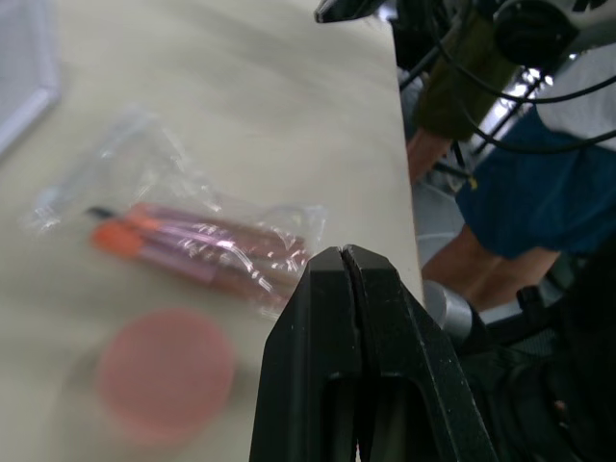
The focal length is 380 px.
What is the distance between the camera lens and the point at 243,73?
1.134 feet

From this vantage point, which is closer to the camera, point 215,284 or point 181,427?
point 181,427

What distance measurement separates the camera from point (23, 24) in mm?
191

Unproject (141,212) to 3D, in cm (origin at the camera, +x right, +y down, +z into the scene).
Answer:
(-8.9, -0.9, 20.6)

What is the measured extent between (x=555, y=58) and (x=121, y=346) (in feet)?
1.297

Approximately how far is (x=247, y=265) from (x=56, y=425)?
0.105m

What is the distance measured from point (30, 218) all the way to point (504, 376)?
15.74 inches

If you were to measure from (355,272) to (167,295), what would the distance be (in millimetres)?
132

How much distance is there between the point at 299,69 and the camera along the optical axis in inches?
15.33

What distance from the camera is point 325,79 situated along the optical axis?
396 mm

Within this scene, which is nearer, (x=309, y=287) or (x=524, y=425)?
(x=309, y=287)

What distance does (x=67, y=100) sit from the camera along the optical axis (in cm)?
24.5

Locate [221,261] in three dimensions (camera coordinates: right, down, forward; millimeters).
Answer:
(-44, 17, 200)

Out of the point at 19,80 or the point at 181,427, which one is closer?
the point at 181,427

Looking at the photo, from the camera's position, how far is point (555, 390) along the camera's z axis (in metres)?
0.319

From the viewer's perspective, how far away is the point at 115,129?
241mm

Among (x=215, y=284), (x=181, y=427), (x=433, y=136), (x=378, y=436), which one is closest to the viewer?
(x=378, y=436)

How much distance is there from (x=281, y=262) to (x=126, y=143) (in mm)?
123

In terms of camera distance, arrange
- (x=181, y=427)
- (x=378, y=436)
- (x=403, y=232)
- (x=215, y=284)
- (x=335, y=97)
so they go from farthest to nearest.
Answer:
(x=335, y=97) > (x=403, y=232) > (x=215, y=284) > (x=181, y=427) > (x=378, y=436)

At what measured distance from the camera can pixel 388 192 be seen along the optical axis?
0.306 m

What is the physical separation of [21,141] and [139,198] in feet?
0.245

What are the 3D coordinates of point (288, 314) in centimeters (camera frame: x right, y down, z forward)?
(-0.3, 1.6, 7.0)

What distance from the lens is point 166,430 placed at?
139 mm
